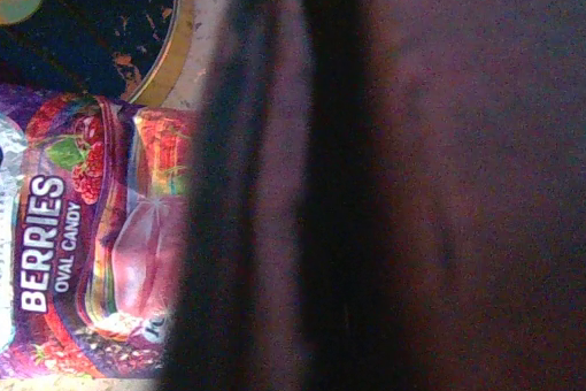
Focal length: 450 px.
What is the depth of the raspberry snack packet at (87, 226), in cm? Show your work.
True size ≈ 11.5 cm
Edge pixels: (87, 97), (87, 375)
Apparent size = 375 - 97 = 278 px
Distance from the camera = focal length × true size / apparent size = 450 × 11.5 / 278 = 18.6 cm
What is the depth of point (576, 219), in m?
0.170
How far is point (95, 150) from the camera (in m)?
0.178
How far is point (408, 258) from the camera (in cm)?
17.6
